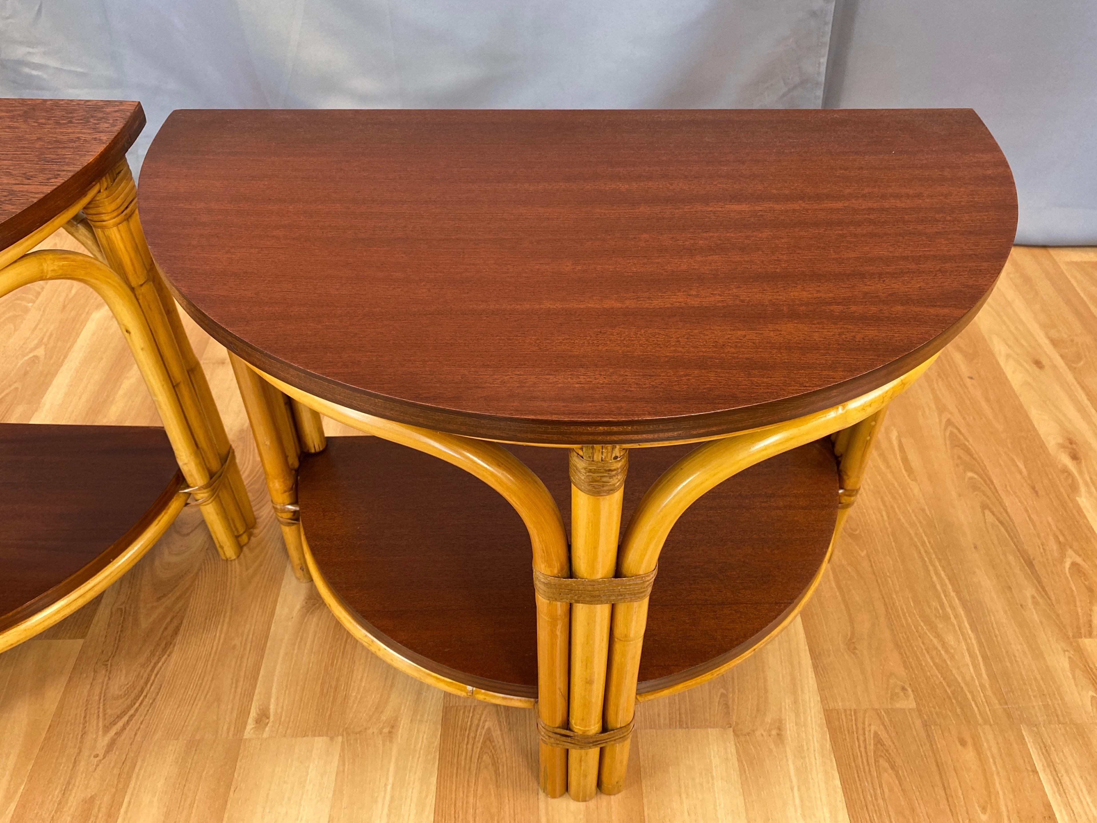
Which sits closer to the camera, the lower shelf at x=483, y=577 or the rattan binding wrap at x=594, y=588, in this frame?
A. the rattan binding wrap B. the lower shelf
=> A
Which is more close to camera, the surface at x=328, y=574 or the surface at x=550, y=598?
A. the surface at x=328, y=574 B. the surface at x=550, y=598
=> B
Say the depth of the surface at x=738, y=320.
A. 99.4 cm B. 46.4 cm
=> A
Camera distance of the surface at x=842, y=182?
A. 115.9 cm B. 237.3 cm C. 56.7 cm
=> A
